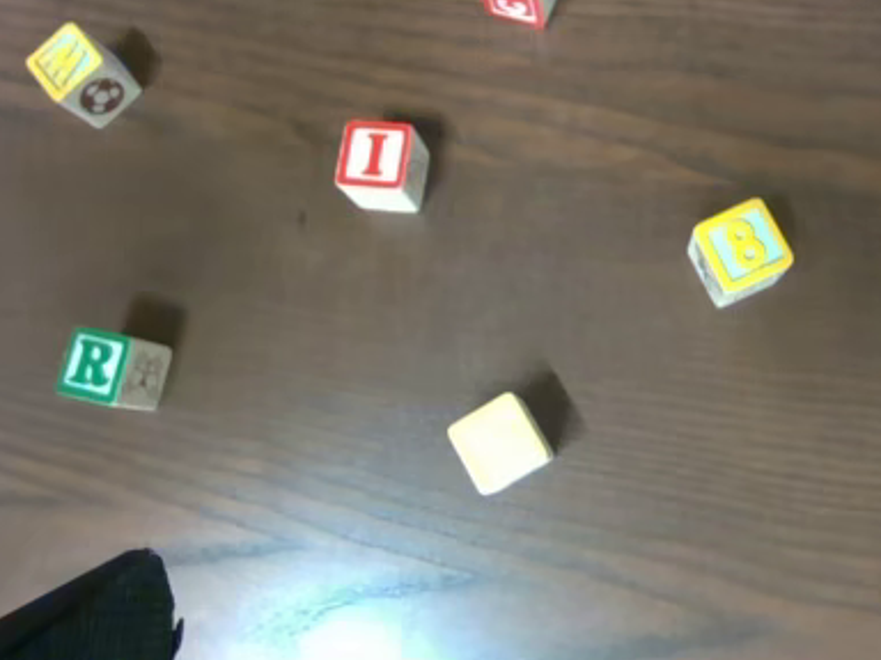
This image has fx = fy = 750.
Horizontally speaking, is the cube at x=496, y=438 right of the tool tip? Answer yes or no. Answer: No
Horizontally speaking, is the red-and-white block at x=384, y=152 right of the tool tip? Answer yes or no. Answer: No
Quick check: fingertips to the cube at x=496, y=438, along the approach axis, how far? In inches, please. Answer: 6.8 inches
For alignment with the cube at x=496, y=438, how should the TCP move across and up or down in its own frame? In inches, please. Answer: Left by 0.4 inches and down by 3.4 inches
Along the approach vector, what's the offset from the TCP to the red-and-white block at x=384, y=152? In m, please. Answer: 0.245 metres
